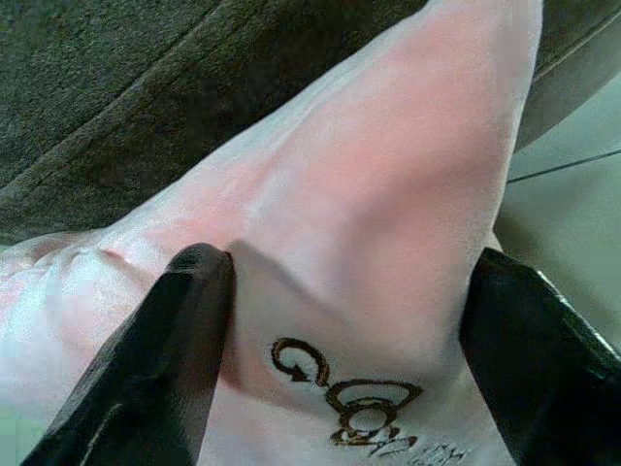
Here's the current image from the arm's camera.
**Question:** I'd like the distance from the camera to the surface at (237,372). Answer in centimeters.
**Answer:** Estimated at 9.5 centimeters.

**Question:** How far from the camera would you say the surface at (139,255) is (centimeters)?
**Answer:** Looks like 12.3 centimeters.

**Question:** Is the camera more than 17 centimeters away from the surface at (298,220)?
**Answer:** no

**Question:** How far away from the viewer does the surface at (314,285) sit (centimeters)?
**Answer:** Around 8.4 centimeters.

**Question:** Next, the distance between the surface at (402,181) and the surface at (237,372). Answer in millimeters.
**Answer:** 60 millimeters or so.

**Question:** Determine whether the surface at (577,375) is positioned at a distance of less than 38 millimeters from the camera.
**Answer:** no

